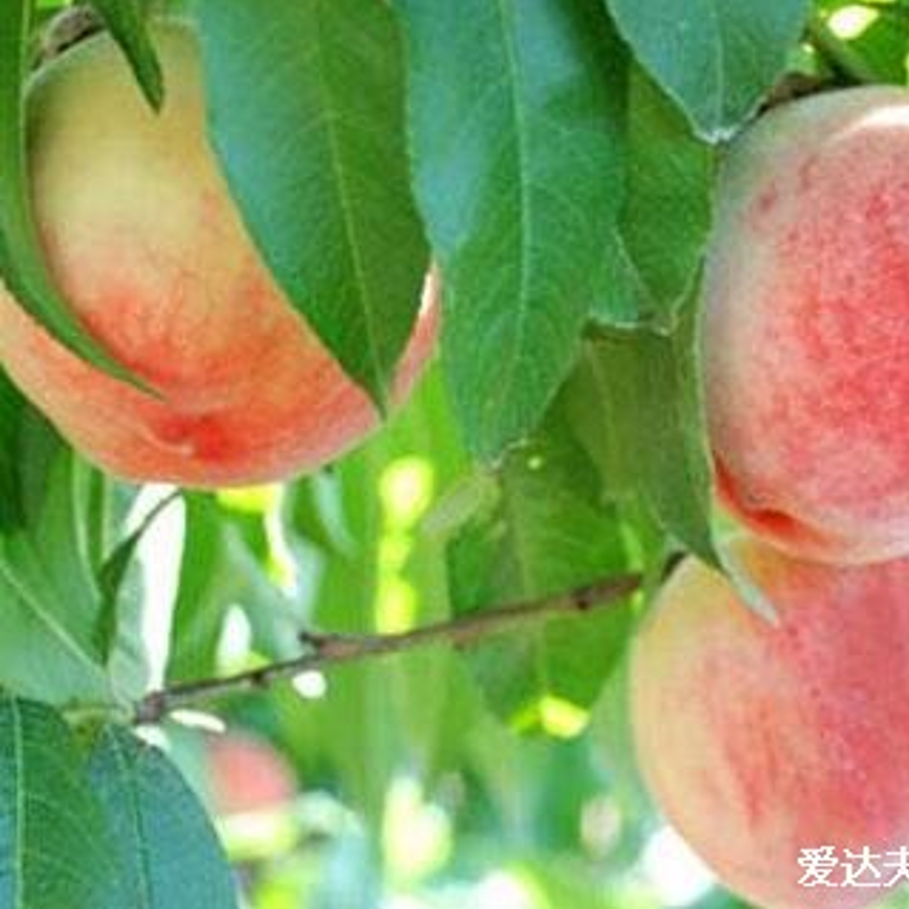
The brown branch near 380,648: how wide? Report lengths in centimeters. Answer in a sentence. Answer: The brown branch near 380,648 is approximately 0.4 cm in width.
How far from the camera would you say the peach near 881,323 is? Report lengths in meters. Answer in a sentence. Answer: The range from the camera to the peach near 881,323 is 0.823 m.
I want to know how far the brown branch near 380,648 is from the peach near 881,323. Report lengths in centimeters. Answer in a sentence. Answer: Going straight from the brown branch near 380,648 to the peach near 881,323 covers 16.6 cm.
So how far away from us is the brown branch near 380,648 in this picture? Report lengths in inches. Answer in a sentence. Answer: The estimated depth of the brown branch near 380,648 from the camera is 37.3 in.
